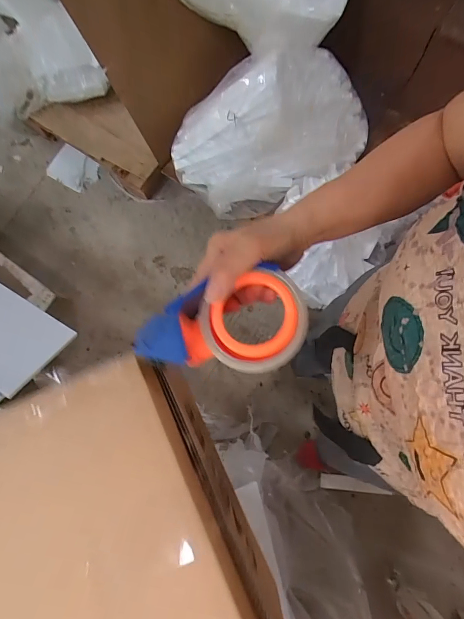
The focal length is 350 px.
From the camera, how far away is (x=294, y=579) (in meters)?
1.179

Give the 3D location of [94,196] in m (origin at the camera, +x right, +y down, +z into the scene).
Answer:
(-0.560, -0.458, 1.427)

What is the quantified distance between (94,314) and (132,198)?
1.630 feet

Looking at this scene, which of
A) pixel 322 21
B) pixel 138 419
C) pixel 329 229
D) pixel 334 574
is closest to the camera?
pixel 138 419

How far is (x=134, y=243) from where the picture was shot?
1414 mm

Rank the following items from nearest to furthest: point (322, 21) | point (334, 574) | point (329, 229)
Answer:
point (329, 229) → point (322, 21) → point (334, 574)

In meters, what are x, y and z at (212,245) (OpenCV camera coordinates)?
(-0.018, -0.059, 0.320)

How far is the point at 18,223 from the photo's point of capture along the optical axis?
1.361 meters

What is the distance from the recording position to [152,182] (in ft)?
4.408

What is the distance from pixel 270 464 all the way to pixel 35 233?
1.239m

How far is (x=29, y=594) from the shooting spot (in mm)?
279

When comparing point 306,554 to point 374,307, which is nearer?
point 374,307

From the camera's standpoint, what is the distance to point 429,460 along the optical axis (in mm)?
219

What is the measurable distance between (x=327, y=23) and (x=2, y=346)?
4.571ft

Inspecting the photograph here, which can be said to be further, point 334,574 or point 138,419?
point 334,574

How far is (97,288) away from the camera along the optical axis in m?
1.360

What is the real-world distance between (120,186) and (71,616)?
4.592ft

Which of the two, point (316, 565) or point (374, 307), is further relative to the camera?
point (316, 565)

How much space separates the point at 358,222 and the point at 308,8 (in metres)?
0.947

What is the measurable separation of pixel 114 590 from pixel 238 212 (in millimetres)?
1158

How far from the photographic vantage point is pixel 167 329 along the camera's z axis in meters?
0.287

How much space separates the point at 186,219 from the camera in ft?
4.634

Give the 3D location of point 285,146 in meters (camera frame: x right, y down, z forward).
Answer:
(0.169, -0.513, 1.102)
